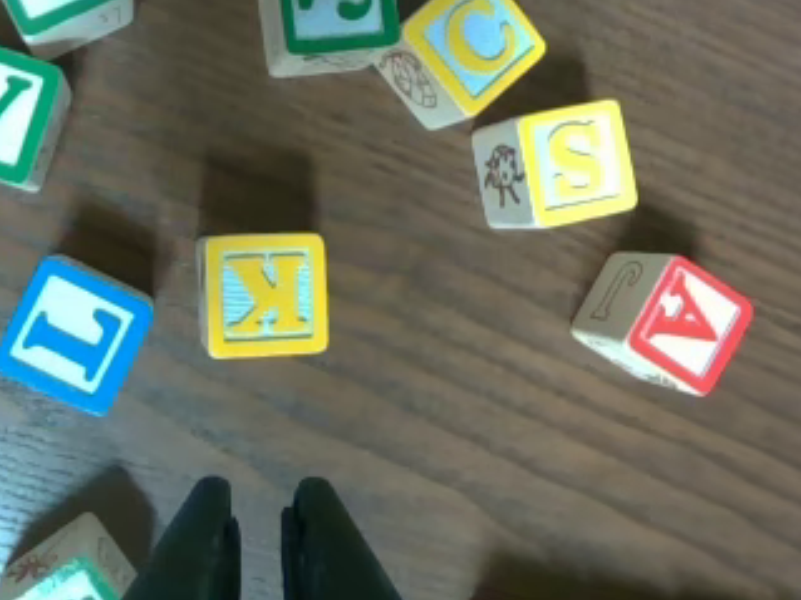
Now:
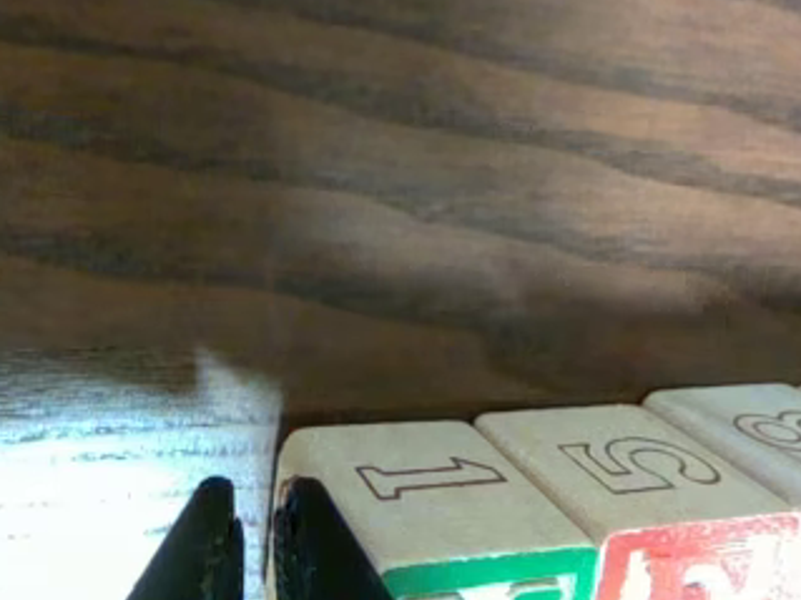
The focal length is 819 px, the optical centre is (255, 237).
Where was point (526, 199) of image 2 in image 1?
out of view
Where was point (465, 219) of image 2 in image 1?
[777, 535]
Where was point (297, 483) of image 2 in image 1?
on the gripper
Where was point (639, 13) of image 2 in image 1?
out of view
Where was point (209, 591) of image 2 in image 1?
on the gripper
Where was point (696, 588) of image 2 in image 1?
out of view
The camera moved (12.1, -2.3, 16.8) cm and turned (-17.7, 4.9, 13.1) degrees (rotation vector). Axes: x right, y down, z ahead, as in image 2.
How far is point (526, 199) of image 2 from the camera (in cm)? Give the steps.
Same point in image 1: out of view, so can't triangulate
Estimated depth ≈ 11.5 cm
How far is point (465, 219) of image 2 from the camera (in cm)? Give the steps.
Same point in image 1: (777, 535)
Lens distortion: small
With the camera's turn undone = (777, 535) rotated by (17.7, -4.9, -13.1) degrees = (687, 159)
Parallax in x = 687 - 465 = 222 px
Pixels from centre = 687 - 255 = 432 px
Depth = (focal length * move right - pixels from centre * move ahead) / parallax = (819 * 12.1 - 432 * 16.8) / 222 = (9909.9 - 7257.6) / 222 = 2652.3 / 222 = 11.9 cm
